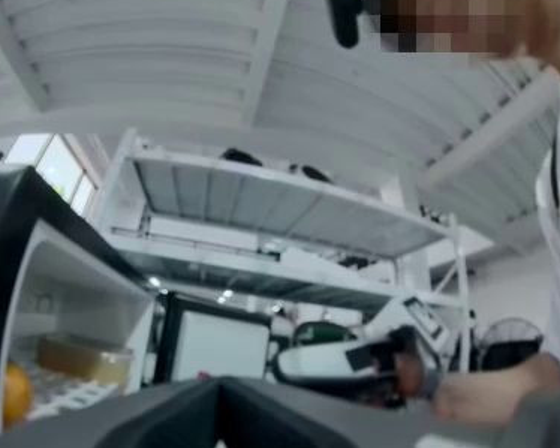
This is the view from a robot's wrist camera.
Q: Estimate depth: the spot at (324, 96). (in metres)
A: I'd say 1.71 meters.
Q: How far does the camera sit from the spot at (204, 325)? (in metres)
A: About 0.46 meters from the camera.
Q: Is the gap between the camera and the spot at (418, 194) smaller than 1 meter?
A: nope
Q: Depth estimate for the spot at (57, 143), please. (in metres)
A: Around 3.32 meters.
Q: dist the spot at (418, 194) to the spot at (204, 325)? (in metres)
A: ~2.54 meters
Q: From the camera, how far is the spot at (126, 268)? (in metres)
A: Depth: 0.22 meters.
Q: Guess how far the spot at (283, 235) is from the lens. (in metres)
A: Looks like 1.59 meters.
